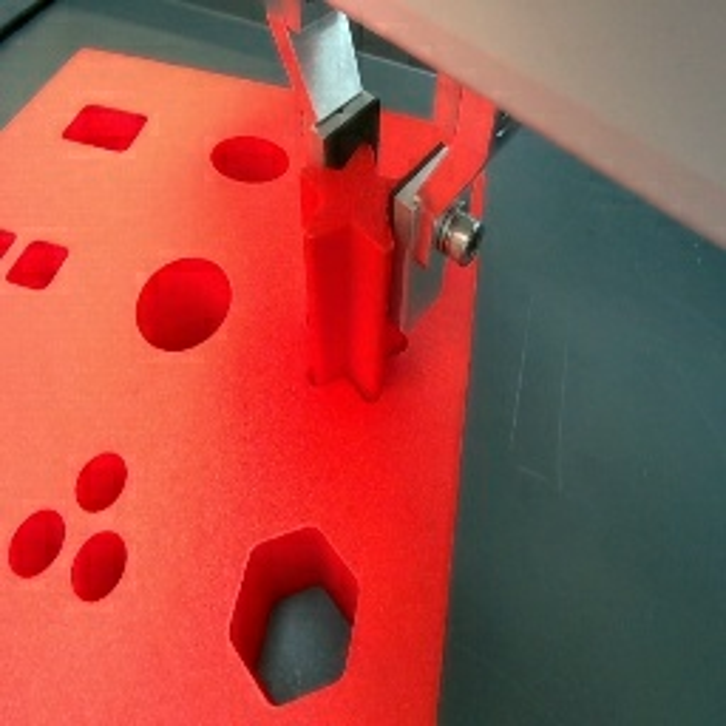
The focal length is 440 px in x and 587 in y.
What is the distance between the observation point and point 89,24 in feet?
1.157

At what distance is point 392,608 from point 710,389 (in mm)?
200

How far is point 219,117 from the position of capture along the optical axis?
222 millimetres

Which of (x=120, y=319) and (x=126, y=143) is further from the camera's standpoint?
(x=126, y=143)

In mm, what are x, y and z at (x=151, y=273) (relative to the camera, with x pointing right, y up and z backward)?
(-81, 27, -176)

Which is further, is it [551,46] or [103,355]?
[103,355]

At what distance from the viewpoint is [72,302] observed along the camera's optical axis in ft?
0.554

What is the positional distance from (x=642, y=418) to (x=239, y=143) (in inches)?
8.72

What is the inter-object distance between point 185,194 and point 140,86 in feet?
0.240

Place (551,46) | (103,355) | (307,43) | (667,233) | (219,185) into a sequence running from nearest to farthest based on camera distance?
(551,46) < (307,43) < (103,355) < (219,185) < (667,233)

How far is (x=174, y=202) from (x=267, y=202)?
0.134 ft

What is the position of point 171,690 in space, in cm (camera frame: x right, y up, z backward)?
(-4.8, -6.4, -11.4)

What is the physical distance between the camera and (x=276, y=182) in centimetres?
20.4

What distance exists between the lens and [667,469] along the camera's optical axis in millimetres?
202

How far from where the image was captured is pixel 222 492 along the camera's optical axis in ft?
0.452

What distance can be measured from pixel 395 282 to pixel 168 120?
15.6cm

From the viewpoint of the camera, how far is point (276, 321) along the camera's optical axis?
16.7 centimetres

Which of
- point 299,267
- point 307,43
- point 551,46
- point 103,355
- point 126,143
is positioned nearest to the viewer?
point 551,46

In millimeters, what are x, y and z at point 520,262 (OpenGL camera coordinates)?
(96, 44, -255)

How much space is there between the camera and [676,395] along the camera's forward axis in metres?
0.220

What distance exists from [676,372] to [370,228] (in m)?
0.195

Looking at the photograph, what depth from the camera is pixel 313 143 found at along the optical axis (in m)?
0.130

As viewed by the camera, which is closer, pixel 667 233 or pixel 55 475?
pixel 55 475
